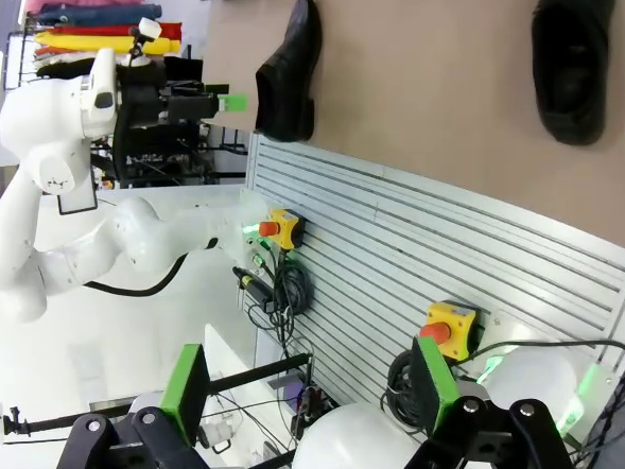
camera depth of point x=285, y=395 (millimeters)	930
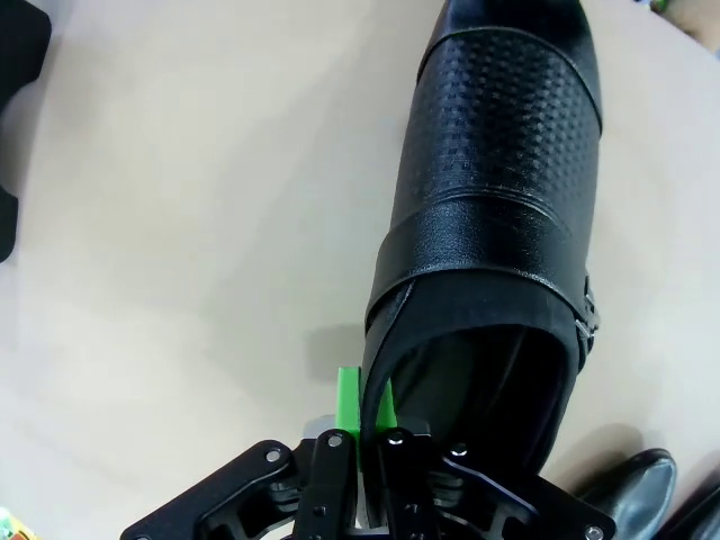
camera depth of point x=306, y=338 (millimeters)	202
